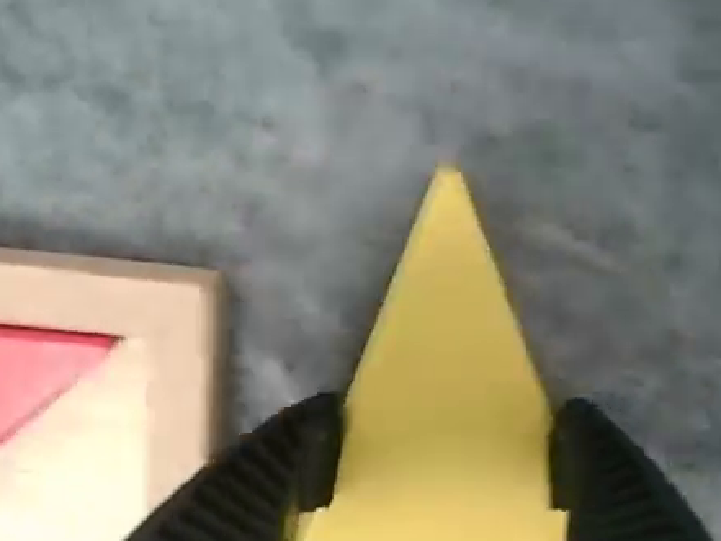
[request] Which is further into the scene, the surface at (605, 46) or the surface at (28, 484)?
[reply] Looks like the surface at (28, 484).
[request] What's the camera's distance to the surface at (653, 154)? Measure in m.
[reply] I'd say 0.109 metres.
[request] How far do you reckon the surface at (262, 175) is from the surface at (272, 397)? Measure in m.
[reply] About 0.037 metres apart.
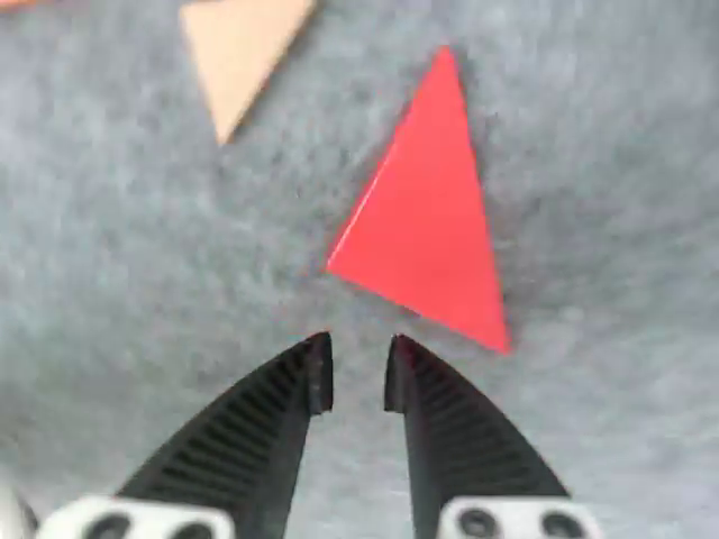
[request] Which is further into the scene, the surface at (430, 115) or the surface at (145, 256)?
[reply] Looks like the surface at (145, 256).
[request] What's the camera's distance to the surface at (554, 301)? Measure in m.
[reply] I'd say 0.168 metres.
[request] How far do you reckon the surface at (408, 354) is from the surface at (145, 256)? Measure in m.
[reply] About 0.088 metres apart.
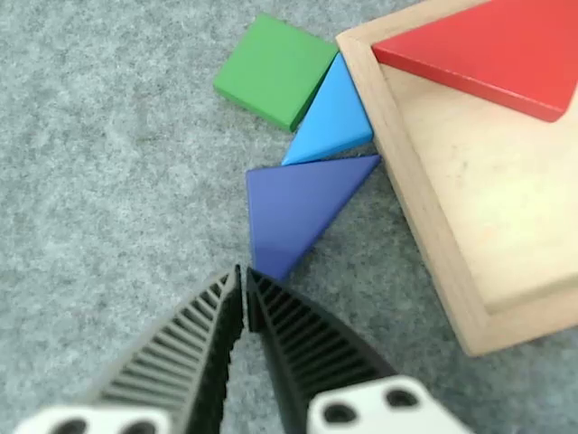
[request] Which is further into the scene, the surface at (488, 315) or the surface at (184, 232)?
[reply] Looks like the surface at (184, 232).
[request] What's the camera's distance to the surface at (177, 291)? Measure in m.
[reply] I'd say 0.146 metres.
[request] How far do you reckon the surface at (488, 315) is from the surface at (68, 281)? Measure in m.
[reply] About 0.145 metres apart.
